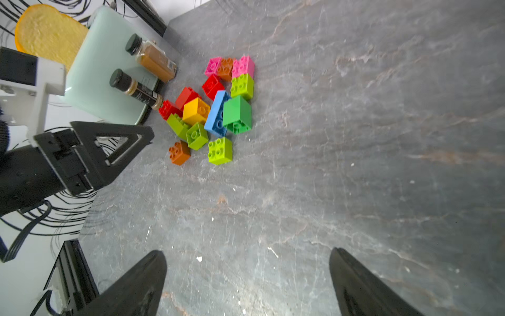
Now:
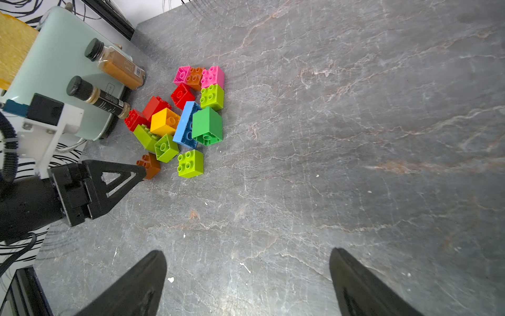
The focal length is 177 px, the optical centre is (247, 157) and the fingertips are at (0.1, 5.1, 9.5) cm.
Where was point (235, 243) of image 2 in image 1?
[263, 228]
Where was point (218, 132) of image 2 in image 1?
[248, 120]
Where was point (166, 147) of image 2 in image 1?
[196, 134]
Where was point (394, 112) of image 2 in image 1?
[445, 97]
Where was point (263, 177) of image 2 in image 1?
[293, 165]
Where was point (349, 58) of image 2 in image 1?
[392, 42]
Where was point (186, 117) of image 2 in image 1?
[217, 106]
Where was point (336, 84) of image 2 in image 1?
[376, 70]
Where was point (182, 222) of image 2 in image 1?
[211, 206]
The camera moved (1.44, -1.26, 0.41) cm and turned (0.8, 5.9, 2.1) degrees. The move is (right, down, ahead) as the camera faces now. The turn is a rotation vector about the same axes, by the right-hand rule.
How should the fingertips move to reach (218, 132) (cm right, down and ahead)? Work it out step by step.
Match in image 1: (248, 120)
Lens distortion: small
With the camera's turn undone = (248, 120) rotated by (-0.8, -5.9, -2.1) degrees = (228, 123)
Shift in x = 228 - 218 = 10 px
Pixels from centre = 228 - 247 = -19 px
Depth = (focal length · move right - pixels from centre · move ahead) / shift = (177 · 1.44 - (-19) · 0.41) / 10 = (254.88 - (-7.79)) / 10 = 262.67 / 10 = 26.3 cm
Right of the camera ≈ -4.2 cm
Down from the camera ≈ -3.4 cm
From the fingertips = (right, down, depth) - fingertips = (-4.2, -3.4, 26.3) - (0.1, 5.1, 9.5) = (-4.3, -8.5, 16.8) cm
Is that point where the fingertips would close? no
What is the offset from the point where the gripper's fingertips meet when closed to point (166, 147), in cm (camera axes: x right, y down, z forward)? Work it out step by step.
Match in image 1: (196, 134)
Lens distortion: small
With the camera's turn undone = (196, 134) rotated by (-0.8, -5.9, -2.1) degrees = (175, 138)
Shift in x = 175 - 166 = 9 px, too small to triangulate
Depth by eye ≈ 28.9 cm
Right of the camera = (x - centre x) · depth / focal length = (166 - 247) · 28.9 / 177 = -13.2 cm
Down from the camera = (y - centre y) · depth / focal length = (147 - 157) · 28.9 / 177 = -1.6 cm
From the fingertips = (right, down, depth) - fingertips = (-13.2, -1.6, 28.9) - (0.1, 5.1, 9.5) = (-13.3, -6.7, 19.4) cm
Is that point where the fingertips would close? no
